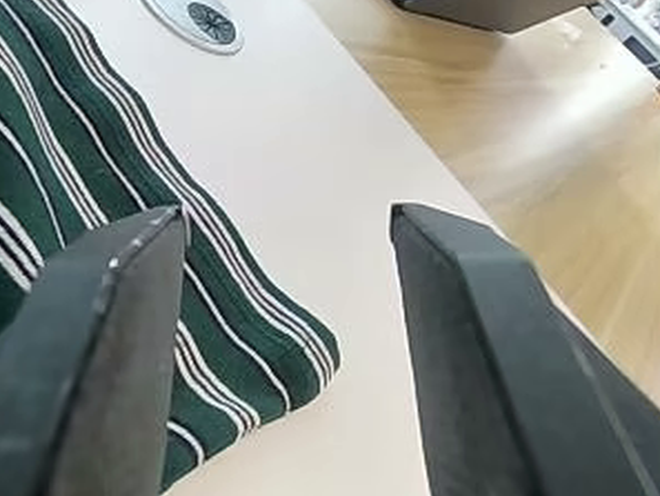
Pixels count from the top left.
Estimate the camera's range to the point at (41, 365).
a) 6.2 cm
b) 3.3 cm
a
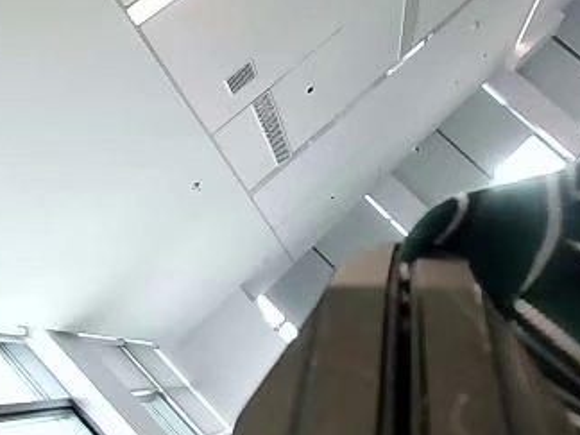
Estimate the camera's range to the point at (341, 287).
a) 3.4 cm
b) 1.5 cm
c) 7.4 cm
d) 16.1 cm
c
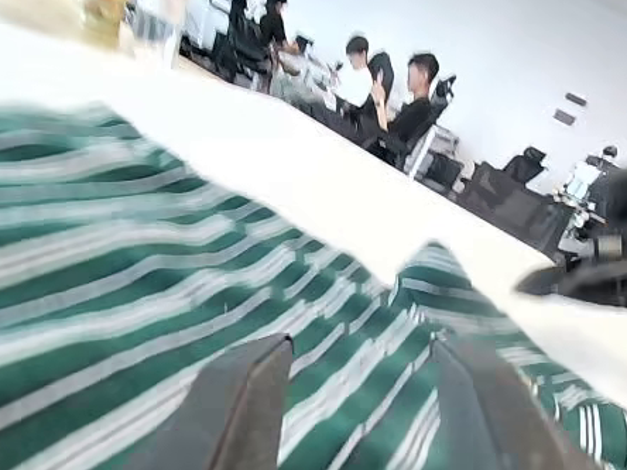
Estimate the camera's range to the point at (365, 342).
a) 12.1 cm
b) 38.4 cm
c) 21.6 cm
c
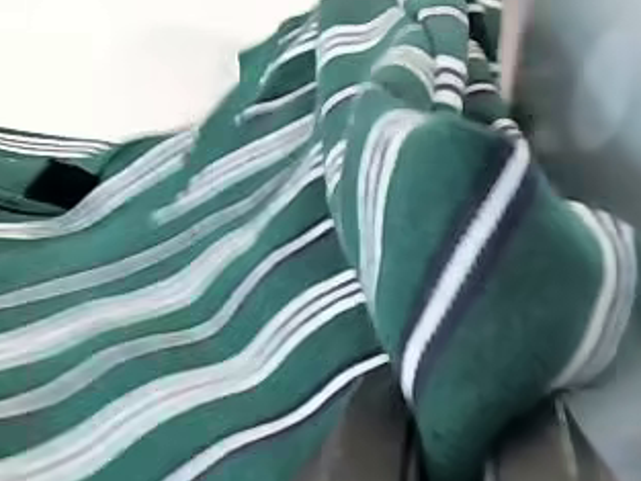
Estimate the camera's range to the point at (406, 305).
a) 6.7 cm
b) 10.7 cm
a
